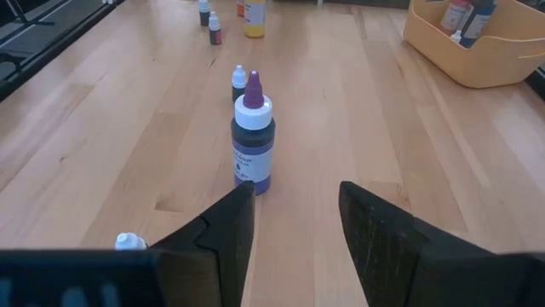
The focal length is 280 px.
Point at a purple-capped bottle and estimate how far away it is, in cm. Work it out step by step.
Pixel: (252, 123)
Edges: (232, 132), (274, 132)
Size in pixels = 274 − 232 = 42 px
Real size ≈ 3.2 cm
Depth = focal length × real size / size in pixels = 280 × 3.2 / 42 = 21.3 cm
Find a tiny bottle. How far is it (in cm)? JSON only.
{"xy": [215, 28], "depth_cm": 42.4}
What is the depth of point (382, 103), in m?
0.356
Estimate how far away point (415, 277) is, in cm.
6.1
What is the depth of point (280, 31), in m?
0.485
